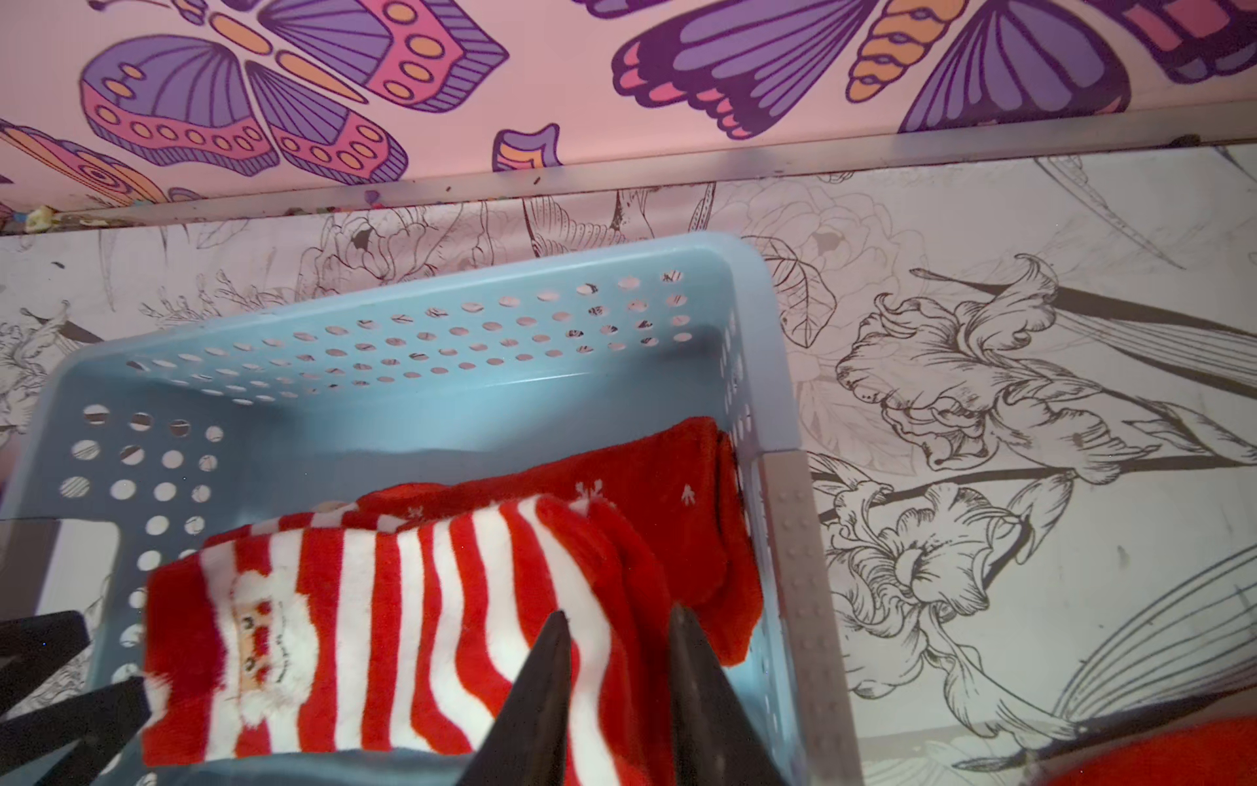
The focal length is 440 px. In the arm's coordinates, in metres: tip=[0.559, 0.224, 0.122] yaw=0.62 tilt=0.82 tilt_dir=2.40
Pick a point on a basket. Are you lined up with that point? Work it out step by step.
Basket: pixel (198, 430)
Where the gripper would land if it went straight down: (671, 595)
Gap right in the picture ≈ -0.233 m
Gap up in the picture ≈ 0.070 m
Picture right, in the arm's axes = (cos(yaw), sin(yaw)) = (cos(0.62), sin(0.62)) = (0.814, 0.581)
Picture up, in the arm's axes = (-sin(yaw), cos(yaw)) = (-0.581, 0.814)
Move = gap right × picture right + gap up × picture up = -0.233 × (0.814, 0.581) + 0.070 × (-0.581, 0.814) = (-0.230, -0.078) m
Target = tip + move = (0.559, 0.224) + (-0.230, -0.078) = (0.329, 0.146) m
Length of the move = √((-0.230)² + (-0.078)²) = 0.243 m
Lined up (within 0.02 m)? 0.243 ≥ 0.02, so no
